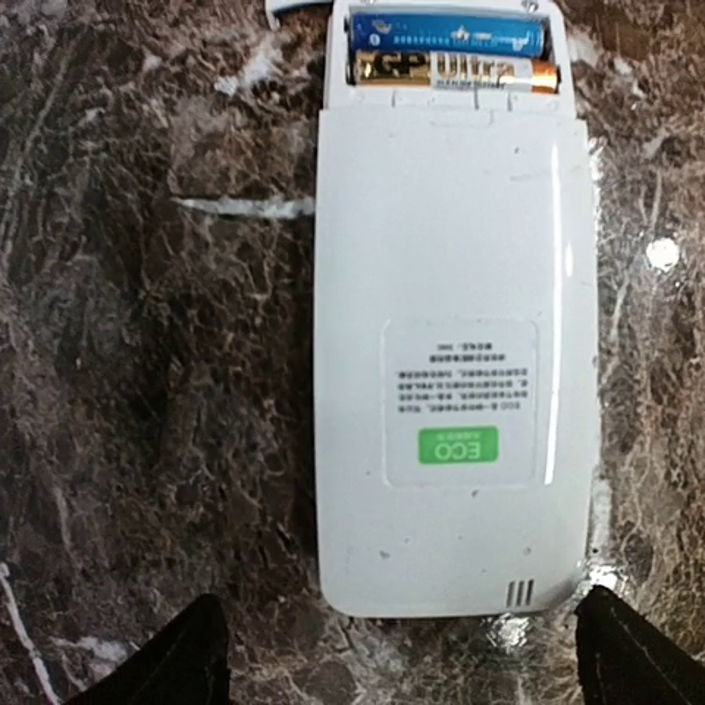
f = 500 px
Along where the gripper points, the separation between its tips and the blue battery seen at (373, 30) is 5 centimetres.
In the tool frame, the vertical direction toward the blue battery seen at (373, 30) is up.
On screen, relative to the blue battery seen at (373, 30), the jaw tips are lower.
